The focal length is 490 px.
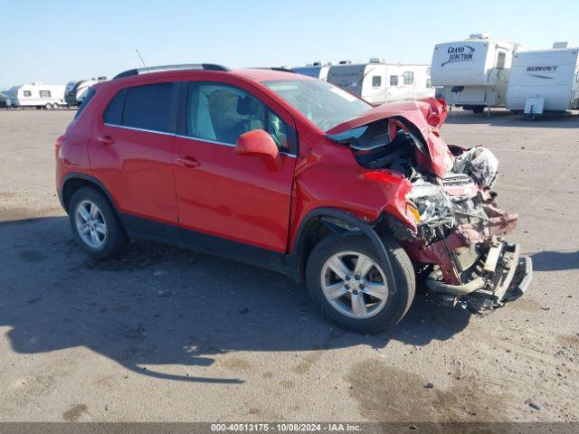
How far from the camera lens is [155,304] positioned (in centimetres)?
434

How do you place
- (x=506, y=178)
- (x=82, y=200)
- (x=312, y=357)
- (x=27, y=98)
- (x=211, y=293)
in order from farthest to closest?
(x=27, y=98)
(x=506, y=178)
(x=82, y=200)
(x=211, y=293)
(x=312, y=357)

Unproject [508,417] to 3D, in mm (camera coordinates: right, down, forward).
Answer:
(1287, 1176, 2867)

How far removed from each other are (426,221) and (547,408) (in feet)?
4.60

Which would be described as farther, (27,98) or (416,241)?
(27,98)

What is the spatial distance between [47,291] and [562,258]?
5218mm

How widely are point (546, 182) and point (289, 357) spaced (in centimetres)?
704

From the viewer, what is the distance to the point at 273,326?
393cm

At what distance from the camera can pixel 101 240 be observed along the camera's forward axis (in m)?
5.34

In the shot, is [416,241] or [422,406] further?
[416,241]

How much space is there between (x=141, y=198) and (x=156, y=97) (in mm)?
988

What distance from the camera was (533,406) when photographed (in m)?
2.95

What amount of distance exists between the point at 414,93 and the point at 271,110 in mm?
29304

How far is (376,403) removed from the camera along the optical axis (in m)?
3.02

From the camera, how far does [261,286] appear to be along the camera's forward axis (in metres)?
4.64

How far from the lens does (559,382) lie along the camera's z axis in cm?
317

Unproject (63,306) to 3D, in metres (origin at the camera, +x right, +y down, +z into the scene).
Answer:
(-2.00, 0.79, 4.34)

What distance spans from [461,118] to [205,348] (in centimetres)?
2221

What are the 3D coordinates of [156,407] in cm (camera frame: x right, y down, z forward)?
(-83, 118, 303)

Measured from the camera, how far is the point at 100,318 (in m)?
4.10

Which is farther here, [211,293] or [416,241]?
[211,293]

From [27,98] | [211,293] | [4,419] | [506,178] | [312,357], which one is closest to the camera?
[4,419]

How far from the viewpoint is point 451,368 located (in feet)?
11.0
